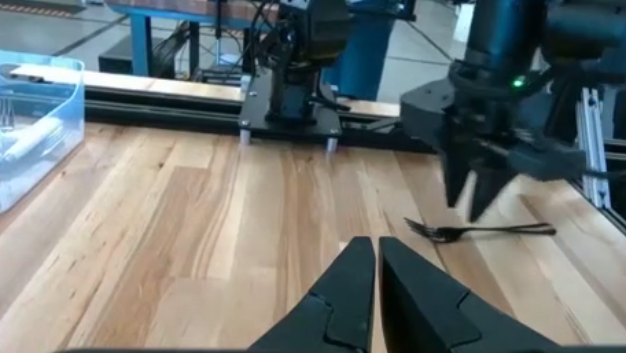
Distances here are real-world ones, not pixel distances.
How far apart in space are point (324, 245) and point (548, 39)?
0.242 meters

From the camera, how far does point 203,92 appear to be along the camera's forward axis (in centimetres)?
67.6

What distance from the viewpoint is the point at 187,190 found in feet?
1.449

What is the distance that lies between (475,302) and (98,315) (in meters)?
0.291

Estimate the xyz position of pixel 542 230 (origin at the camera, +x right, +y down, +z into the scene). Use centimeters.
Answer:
(24.2, 5.6, 45.4)

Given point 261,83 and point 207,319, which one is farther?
point 261,83

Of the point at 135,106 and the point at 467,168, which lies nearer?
the point at 467,168

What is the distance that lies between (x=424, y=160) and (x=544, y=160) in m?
0.247

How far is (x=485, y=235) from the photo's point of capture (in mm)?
431

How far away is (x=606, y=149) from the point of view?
0.624 meters

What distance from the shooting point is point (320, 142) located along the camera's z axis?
562 millimetres

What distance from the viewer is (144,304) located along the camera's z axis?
1.014 feet

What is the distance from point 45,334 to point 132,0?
1.411 m

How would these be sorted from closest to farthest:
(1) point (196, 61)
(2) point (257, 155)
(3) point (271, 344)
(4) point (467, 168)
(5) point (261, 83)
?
(3) point (271, 344) < (4) point (467, 168) < (2) point (257, 155) < (5) point (261, 83) < (1) point (196, 61)

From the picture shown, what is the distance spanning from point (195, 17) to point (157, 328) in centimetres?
138.0

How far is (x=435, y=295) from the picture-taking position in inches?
2.82

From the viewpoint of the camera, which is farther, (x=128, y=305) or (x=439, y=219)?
(x=439, y=219)

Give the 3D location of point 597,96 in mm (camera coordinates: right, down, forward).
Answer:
(365, -102, 548)

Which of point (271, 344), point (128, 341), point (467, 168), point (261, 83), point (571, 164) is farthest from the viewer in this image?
point (261, 83)

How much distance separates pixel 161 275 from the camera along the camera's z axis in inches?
13.18

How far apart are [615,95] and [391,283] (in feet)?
6.259

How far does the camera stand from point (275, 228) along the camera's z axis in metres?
0.402

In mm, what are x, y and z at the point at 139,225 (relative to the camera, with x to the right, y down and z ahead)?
(-147, 42, 383)
